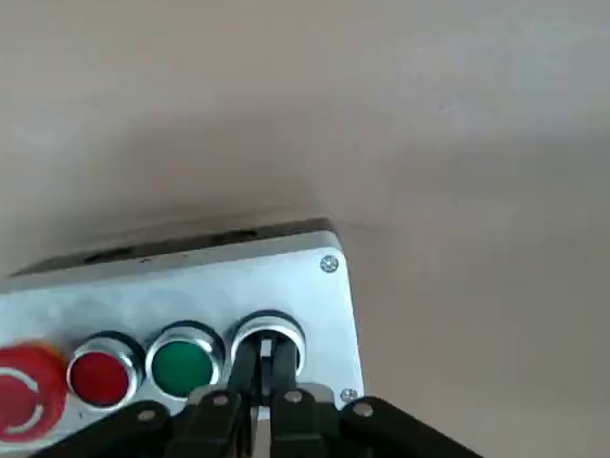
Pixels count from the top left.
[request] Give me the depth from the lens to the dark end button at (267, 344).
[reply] around 15.2 centimeters
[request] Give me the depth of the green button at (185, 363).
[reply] around 15.2 centimeters
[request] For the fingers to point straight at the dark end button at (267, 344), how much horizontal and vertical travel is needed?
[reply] 0.1 centimeters left / 0.7 centimeters up
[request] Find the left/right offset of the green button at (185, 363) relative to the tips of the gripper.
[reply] 3.1 centimeters left
